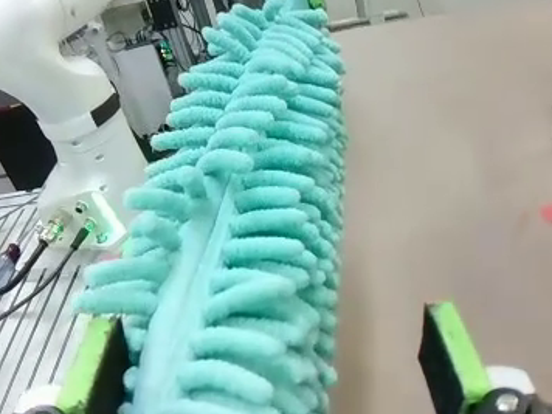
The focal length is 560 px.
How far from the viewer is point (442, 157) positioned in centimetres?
54.8

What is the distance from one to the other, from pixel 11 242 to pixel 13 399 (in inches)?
12.08

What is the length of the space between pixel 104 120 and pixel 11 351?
13.14 inches

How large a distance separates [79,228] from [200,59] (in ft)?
5.546

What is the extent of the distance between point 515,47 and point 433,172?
0.293 m

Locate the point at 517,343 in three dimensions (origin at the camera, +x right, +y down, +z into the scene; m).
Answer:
(0.171, 0.099, 0.365)

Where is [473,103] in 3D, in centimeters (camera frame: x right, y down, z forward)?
(22.9, -11.6, 60.8)

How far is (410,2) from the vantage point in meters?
3.110

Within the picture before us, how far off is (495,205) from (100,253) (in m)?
0.532

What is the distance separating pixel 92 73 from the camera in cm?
68.5

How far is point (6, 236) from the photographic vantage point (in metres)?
0.873

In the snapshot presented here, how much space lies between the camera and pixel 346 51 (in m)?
0.788

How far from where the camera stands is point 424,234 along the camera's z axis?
0.472m

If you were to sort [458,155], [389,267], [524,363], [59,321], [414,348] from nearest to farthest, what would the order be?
[524,363], [414,348], [389,267], [458,155], [59,321]

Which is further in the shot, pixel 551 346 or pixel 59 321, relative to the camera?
pixel 59 321

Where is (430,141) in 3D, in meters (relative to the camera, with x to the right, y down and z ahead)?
(0.164, -0.067, 0.573)

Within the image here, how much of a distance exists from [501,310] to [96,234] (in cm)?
56.7

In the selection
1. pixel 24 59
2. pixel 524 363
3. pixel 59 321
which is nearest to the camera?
pixel 524 363

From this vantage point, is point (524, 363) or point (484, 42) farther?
point (484, 42)

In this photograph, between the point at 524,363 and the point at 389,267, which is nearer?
the point at 524,363

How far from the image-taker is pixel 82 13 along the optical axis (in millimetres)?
648

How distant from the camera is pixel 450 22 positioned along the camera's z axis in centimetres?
79.5

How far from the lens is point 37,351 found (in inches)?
25.83
